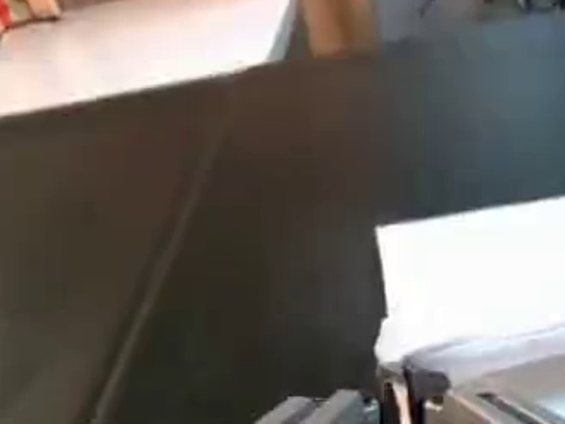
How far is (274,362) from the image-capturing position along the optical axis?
303 mm

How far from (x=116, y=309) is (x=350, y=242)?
156 mm

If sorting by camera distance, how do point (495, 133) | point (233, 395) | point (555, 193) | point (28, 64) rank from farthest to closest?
point (28, 64)
point (495, 133)
point (555, 193)
point (233, 395)

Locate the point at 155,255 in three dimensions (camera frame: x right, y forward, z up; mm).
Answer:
(-88, 419, -32)

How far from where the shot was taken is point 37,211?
0.531m

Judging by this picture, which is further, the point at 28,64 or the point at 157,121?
the point at 28,64

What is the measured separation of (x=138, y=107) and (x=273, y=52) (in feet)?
0.626

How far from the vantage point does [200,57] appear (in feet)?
2.591

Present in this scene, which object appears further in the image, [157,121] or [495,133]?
[157,121]

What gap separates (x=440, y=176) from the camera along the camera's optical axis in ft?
1.338

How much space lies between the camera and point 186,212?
1.507 ft

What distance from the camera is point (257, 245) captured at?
1.300 ft

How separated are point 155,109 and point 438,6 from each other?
315.7cm

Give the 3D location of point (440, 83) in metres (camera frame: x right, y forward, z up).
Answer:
(0.151, 0.535, 0.122)

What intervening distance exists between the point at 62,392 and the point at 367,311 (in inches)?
6.88

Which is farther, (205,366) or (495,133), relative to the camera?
(495,133)

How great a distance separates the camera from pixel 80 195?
535 mm

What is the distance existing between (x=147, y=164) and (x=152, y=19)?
1.889ft

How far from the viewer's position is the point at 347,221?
1.291ft

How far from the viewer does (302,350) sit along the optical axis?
305 mm

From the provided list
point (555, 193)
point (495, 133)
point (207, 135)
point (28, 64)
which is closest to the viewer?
point (555, 193)

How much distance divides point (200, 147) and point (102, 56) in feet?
1.468

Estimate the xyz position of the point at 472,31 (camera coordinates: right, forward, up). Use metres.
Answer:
(0.211, 0.618, 0.200)
